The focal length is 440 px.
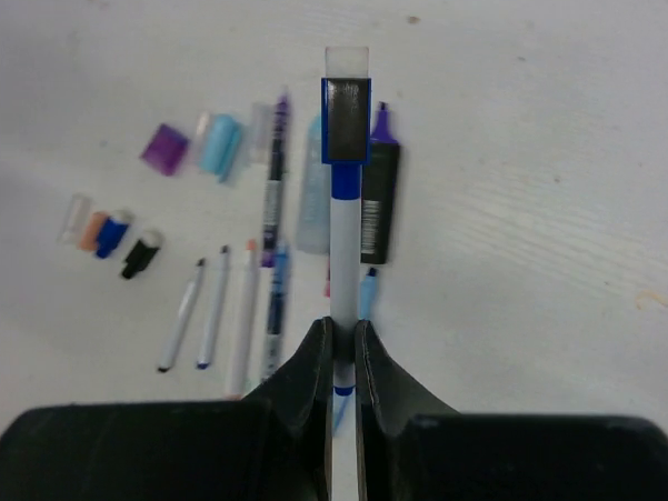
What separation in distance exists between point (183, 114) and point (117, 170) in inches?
2.76

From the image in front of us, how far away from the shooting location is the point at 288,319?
0.292m

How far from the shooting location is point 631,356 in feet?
0.756

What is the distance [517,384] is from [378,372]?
0.188 metres

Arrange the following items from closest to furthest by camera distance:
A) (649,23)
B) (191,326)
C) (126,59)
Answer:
(649,23) → (191,326) → (126,59)

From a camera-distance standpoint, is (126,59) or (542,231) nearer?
(542,231)

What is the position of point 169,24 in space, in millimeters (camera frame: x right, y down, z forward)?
(-122, -167, 327)

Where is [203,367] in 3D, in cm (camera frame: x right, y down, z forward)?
(-9.1, 8.2, 30.7)

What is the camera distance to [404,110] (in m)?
0.272

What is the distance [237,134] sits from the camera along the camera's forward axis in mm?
296

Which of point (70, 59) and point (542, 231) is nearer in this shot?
point (542, 231)

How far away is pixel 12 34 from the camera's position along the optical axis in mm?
376

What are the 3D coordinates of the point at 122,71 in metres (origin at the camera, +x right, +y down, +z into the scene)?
(-0.162, -0.137, 0.339)

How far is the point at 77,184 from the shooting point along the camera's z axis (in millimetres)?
350

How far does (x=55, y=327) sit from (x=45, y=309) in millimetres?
18

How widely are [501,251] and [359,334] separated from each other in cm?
16.0

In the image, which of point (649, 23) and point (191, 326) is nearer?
point (649, 23)

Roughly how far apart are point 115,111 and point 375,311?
252 millimetres

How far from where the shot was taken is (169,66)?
0.326 m

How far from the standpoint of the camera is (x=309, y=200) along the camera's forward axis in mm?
276

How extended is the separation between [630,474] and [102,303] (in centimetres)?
36.9

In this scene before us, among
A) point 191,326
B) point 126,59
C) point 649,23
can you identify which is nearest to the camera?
point 649,23

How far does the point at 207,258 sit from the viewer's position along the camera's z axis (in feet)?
1.023
